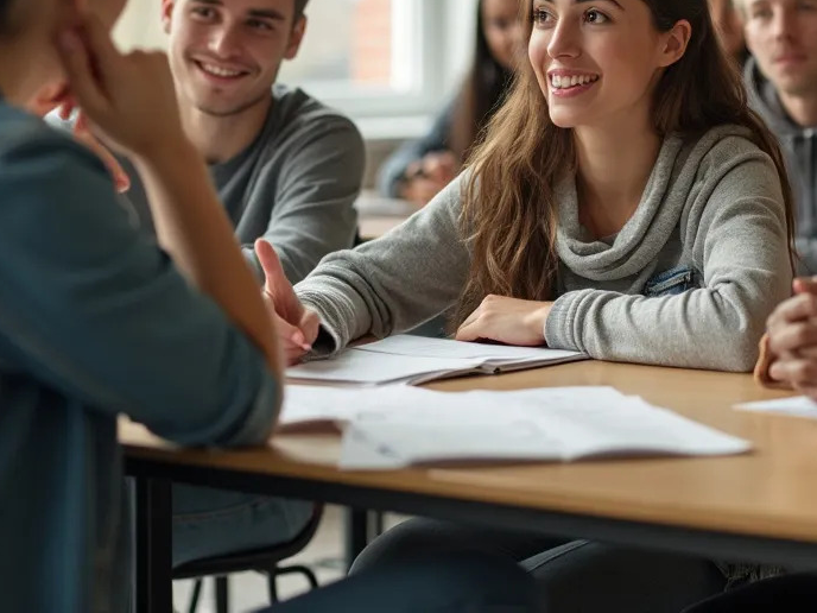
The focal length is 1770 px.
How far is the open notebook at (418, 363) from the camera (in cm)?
211.1
